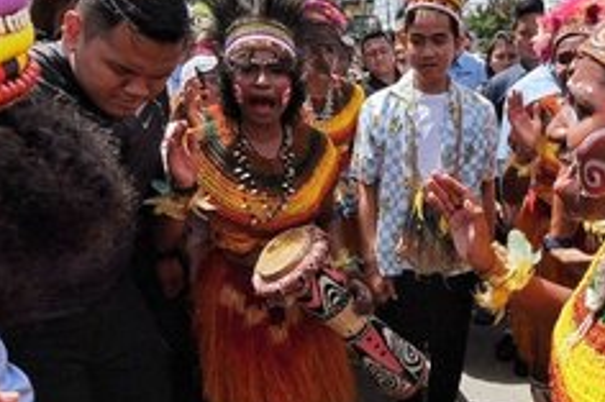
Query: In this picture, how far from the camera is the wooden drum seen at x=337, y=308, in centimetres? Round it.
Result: 196
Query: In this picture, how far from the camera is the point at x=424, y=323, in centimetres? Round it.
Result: 267
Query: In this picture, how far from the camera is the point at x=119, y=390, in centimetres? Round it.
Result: 178
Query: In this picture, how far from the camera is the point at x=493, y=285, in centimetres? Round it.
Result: 159
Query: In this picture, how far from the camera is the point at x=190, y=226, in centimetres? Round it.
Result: 220
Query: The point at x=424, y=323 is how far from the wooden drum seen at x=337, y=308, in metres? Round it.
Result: 0.74
